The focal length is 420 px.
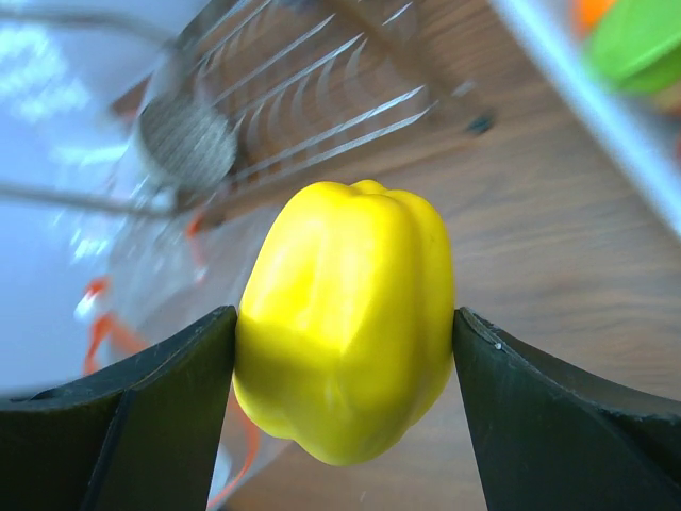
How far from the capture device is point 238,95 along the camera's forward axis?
0.57m

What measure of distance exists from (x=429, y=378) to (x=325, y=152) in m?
0.38

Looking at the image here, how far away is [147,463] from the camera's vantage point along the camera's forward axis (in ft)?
0.26

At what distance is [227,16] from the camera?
23.02 inches

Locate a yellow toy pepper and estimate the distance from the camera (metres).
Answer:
(346,314), 0.114 metres

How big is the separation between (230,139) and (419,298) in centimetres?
48.2

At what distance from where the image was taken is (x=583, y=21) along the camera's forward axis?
24.9 cm

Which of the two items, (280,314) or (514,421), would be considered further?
(280,314)

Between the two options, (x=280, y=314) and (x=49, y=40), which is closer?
(x=280, y=314)

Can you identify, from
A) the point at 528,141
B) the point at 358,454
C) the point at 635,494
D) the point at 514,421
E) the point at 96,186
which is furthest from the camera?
the point at 96,186

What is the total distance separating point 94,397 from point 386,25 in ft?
1.53

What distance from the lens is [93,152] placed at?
2.245ft

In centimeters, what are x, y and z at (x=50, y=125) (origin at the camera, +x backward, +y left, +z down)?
(-66.6, 48.1, -22.1)

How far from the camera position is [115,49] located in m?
0.62

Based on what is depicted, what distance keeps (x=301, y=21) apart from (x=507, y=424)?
53.9cm

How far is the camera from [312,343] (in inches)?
4.59

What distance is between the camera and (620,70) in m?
0.22

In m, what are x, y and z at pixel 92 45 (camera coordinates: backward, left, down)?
(-0.588, 0.366, -0.308)
